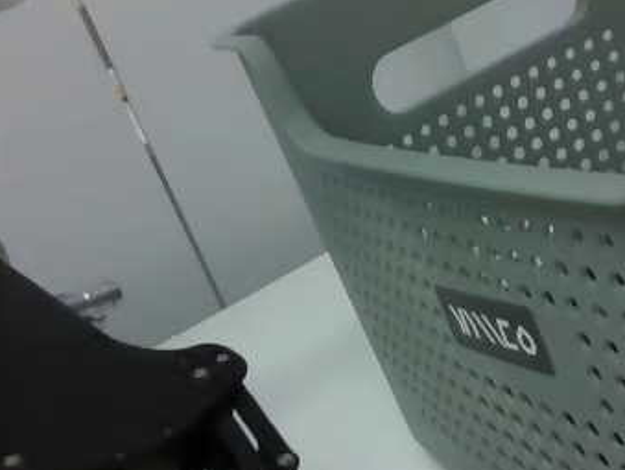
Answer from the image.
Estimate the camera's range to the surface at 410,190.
about 13 in

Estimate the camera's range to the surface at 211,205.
about 32 in

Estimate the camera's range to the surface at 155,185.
about 32 in

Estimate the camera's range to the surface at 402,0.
about 19 in

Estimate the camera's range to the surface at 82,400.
about 12 in

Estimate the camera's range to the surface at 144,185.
about 31 in

